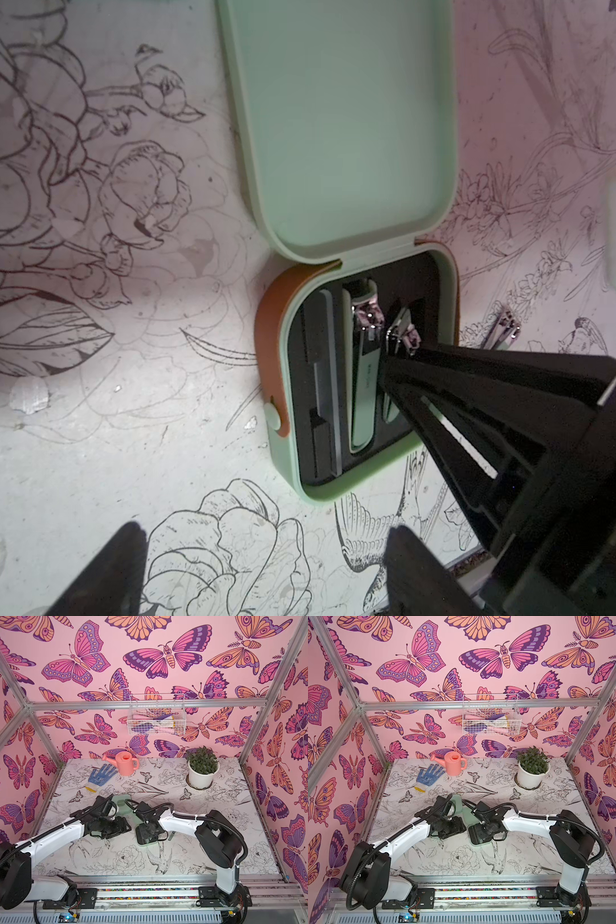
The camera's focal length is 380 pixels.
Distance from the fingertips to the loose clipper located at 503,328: 23.4 cm.
